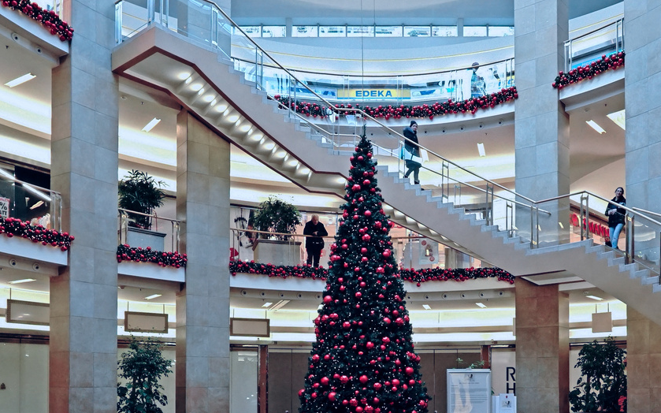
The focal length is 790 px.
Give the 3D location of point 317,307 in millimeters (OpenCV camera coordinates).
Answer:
(-378, 3069, 23612)

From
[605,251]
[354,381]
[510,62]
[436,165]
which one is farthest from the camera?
[510,62]

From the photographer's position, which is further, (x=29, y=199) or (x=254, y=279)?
(x=254, y=279)

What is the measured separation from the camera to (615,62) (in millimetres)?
17481

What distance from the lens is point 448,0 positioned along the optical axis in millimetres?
28996

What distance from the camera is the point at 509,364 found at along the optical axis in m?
22.5

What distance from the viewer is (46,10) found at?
16.3 metres

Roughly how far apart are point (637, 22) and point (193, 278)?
11496 millimetres

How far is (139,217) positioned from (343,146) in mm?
4916

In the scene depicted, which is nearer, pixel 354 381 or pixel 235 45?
pixel 354 381

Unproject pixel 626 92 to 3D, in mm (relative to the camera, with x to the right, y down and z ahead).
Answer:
(6496, -2480, 17030)

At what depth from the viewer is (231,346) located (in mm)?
22473

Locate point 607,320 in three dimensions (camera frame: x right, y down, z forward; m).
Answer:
(6.16, 2.53, 16.95)

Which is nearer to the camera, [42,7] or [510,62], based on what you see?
[42,7]

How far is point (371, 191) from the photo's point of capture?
13.2 metres

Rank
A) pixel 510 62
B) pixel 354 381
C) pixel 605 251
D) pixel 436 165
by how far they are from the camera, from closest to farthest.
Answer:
pixel 354 381 < pixel 605 251 < pixel 436 165 < pixel 510 62

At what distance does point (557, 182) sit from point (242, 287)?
26.7ft

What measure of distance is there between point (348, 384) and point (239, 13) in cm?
2138

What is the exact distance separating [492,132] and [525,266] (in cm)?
752

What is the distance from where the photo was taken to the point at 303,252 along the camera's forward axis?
20.8 metres

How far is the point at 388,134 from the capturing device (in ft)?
69.0

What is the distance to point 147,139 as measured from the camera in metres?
24.2

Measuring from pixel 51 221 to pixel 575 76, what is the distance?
11946 millimetres
